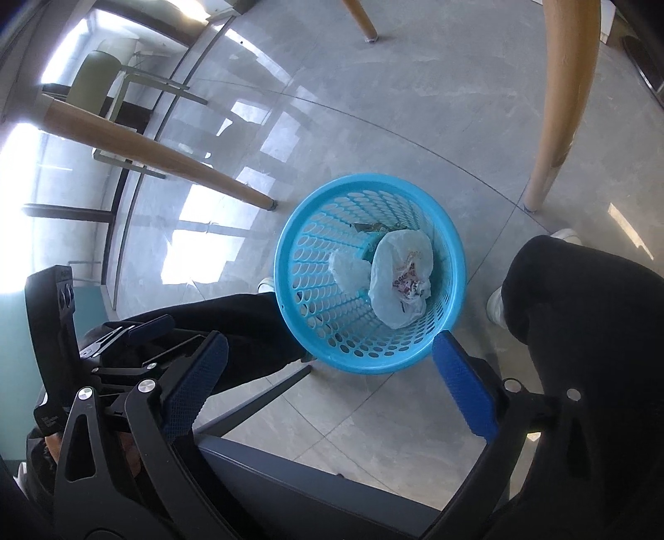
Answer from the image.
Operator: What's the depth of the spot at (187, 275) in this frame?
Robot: roughly 92.7 cm
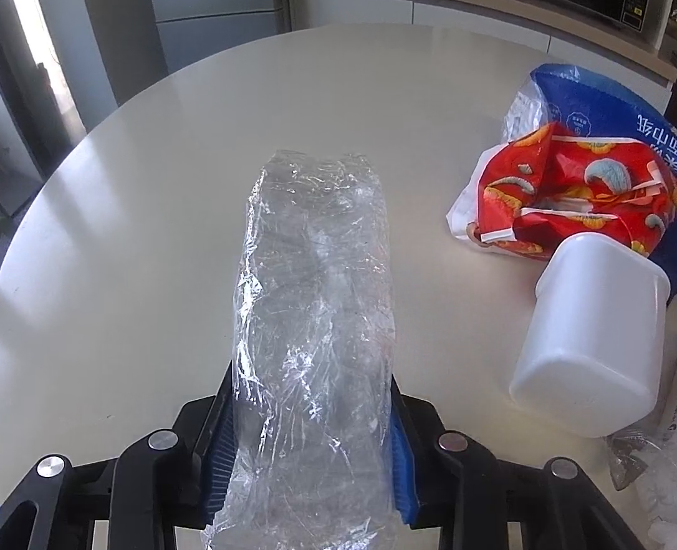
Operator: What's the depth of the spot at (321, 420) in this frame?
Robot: roughly 9.0 cm
